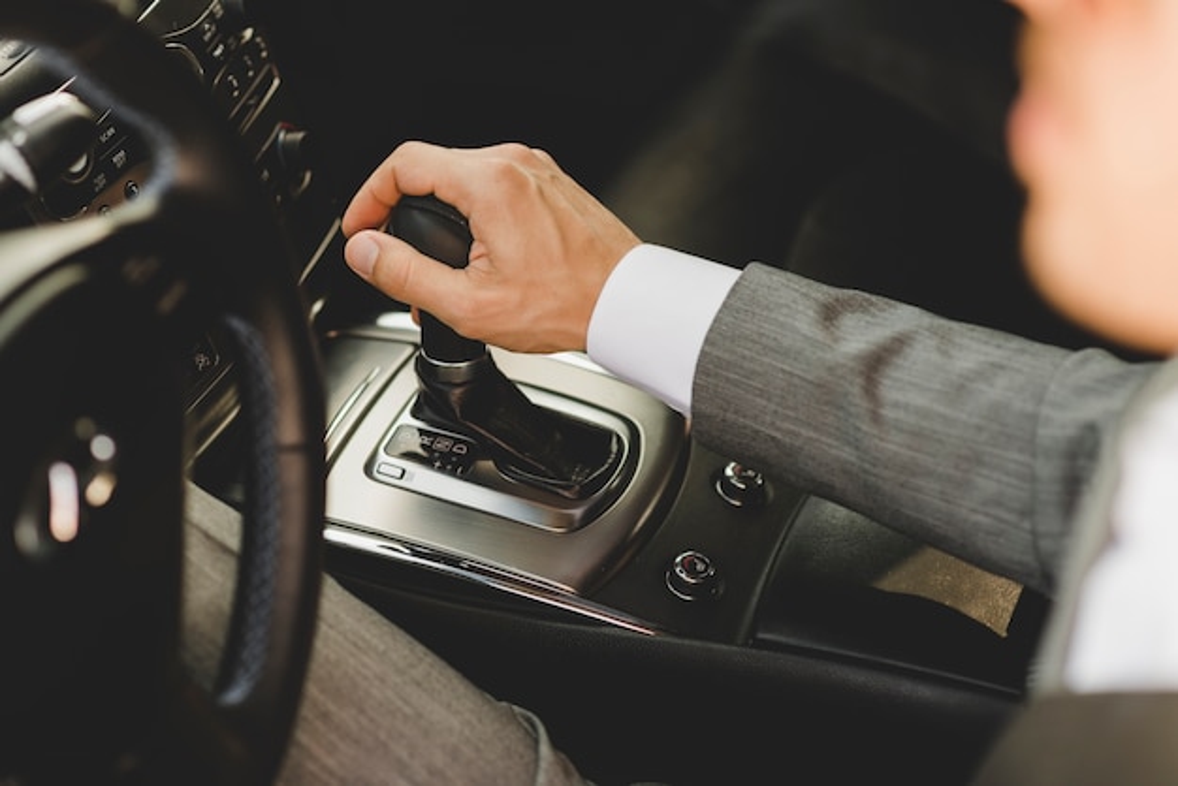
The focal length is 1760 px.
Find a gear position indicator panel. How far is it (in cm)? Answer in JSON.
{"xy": [484, 480], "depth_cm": 104.0}
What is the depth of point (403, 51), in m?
1.302
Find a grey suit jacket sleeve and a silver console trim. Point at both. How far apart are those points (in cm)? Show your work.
Grey suit jacket sleeve: at (911, 416), depth ≈ 89.6 cm
Silver console trim: at (486, 527), depth ≈ 102.1 cm
Gap across the image ≈ 23.3 cm
Depth gap = 102.1 - 89.6 = 12.5 cm
Distance = √(gap across the image² + depth gap²) = √(23.3² + 12.5²) = 26.4 cm
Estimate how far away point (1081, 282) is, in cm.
119.0
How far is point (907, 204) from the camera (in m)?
1.241
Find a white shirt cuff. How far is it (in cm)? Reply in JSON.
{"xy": [657, 320], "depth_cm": 95.2}
